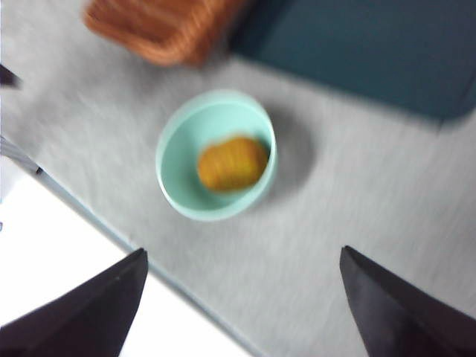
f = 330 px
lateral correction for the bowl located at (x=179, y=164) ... Left
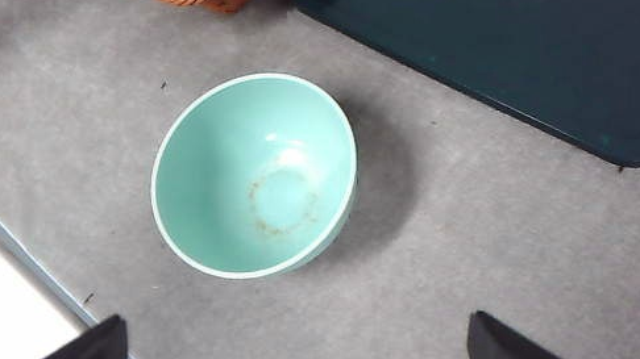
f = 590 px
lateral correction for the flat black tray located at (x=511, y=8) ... Right
